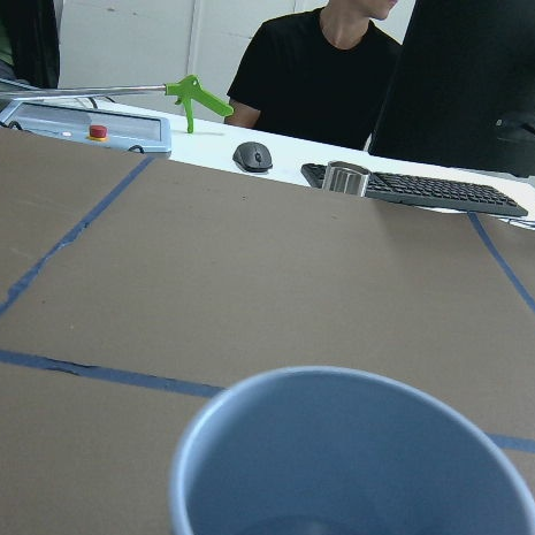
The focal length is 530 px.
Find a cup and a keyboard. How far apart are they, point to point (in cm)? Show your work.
Cup: pixel (343, 177), depth ≈ 68.2 cm
Keyboard: pixel (397, 189), depth ≈ 100.5 cm
Difference across the image ≈ 14.7 cm
Depth difference = 100.5 - 68.2 = 32.3 cm
Straight-line distance = √(difference across the image² + depth difference²) = √(14.7² + 32.3²) = 35.5 cm
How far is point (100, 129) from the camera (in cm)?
89.3
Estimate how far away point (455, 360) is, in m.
0.37
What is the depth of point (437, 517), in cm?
19.1
